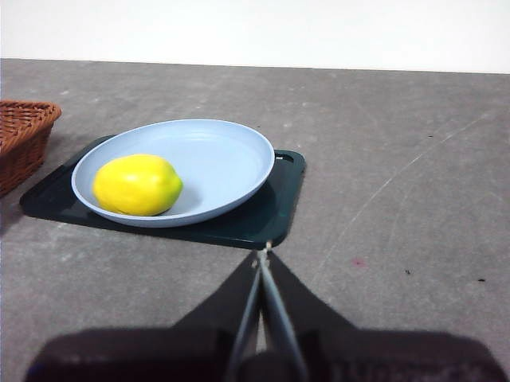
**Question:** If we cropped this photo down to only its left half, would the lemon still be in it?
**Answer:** Yes.

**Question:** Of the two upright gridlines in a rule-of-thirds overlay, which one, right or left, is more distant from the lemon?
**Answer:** Right.

